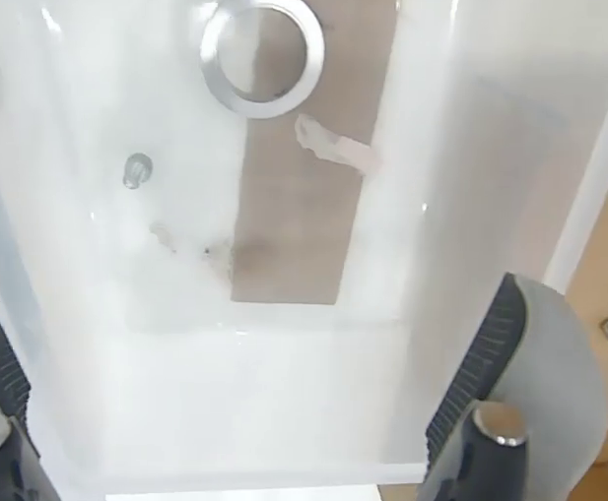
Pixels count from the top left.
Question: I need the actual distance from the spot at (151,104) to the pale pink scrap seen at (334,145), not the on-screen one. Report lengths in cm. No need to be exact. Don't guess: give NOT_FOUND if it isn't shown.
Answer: About 9 cm.

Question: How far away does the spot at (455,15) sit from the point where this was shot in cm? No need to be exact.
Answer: It's roughly 22 cm from the lens.

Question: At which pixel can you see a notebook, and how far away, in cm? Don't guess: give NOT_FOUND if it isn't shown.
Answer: NOT_FOUND

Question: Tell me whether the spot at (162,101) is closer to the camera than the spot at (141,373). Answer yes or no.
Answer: yes

